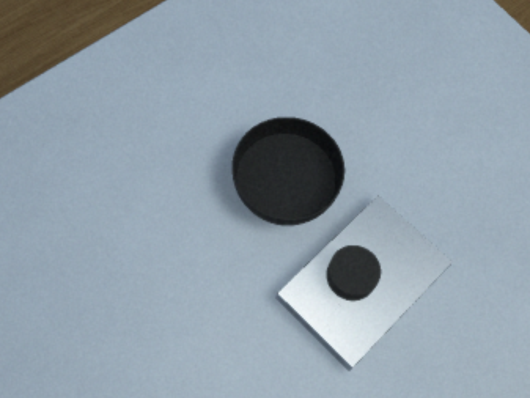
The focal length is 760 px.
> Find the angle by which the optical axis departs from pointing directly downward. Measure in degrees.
22 degrees
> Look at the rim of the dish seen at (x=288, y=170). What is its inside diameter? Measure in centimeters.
7 centimeters
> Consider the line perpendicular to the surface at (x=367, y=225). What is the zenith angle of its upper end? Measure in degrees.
0 degrees
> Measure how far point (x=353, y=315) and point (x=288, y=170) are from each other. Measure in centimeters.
11 centimeters
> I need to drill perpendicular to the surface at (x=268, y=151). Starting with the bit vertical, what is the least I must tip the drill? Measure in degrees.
0 degrees
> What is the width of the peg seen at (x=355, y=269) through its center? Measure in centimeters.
3 centimeters
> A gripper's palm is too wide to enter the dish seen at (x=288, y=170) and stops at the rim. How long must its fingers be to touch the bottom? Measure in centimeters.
2 centimeters
